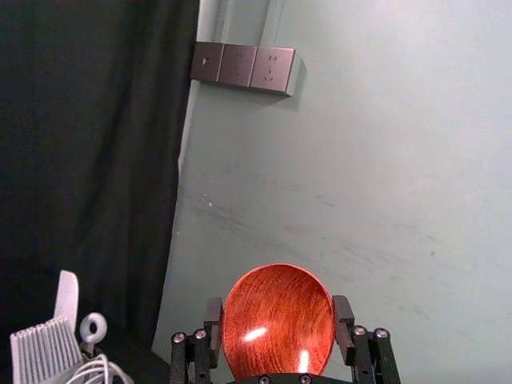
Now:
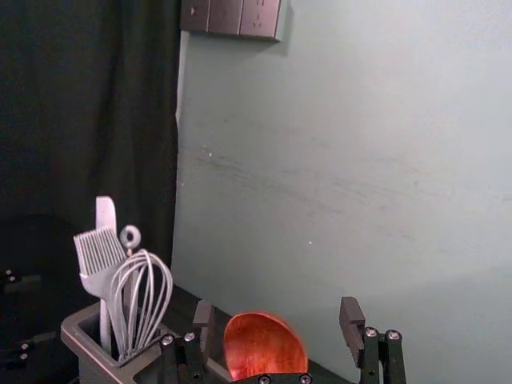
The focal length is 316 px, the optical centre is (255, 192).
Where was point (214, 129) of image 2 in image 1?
[217, 178]
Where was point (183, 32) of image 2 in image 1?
[193, 81]
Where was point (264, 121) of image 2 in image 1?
[269, 174]
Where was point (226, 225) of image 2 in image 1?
[221, 281]
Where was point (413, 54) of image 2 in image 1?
[429, 118]
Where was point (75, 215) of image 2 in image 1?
[59, 261]
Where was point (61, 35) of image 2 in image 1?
[68, 77]
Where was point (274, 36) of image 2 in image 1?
[284, 91]
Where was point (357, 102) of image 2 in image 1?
[368, 162]
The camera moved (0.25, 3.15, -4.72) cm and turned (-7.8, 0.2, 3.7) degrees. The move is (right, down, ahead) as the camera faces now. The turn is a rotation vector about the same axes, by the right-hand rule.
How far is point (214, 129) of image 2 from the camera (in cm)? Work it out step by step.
In image 1: (217, 178)
Lens distortion: small
Corrected for the turn = (217, 178) rotated by (7.8, -0.2, -3.7) degrees = (213, 137)
Shift in y = 137 - 129 = 8 px, too small to triangulate
Estimated depth: about 81.9 cm
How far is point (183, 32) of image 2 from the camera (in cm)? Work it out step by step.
In image 1: (193, 81)
Lens distortion: small
Corrected for the turn = (193, 81) rotated by (7.8, -0.2, -3.7) degrees = (179, 35)
Shift in x = 179 - 183 = -4 px, too small to triangulate
Estimated depth: about 78.6 cm
